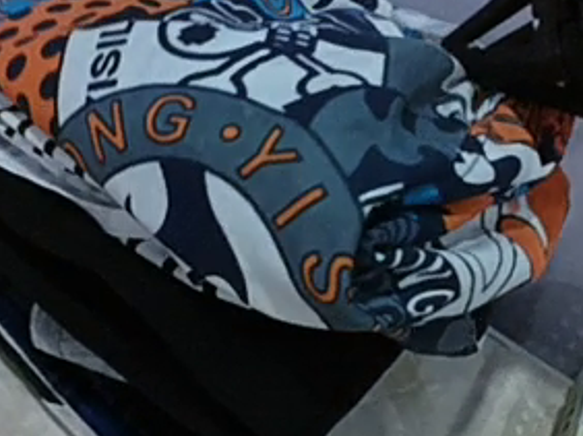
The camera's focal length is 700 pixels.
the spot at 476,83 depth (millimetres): 323
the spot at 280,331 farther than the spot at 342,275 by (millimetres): 42
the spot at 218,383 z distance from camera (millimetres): 235
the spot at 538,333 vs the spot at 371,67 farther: spot at 538,333
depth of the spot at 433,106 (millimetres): 272
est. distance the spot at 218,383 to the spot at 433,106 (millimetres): 134
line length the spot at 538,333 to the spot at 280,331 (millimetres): 370
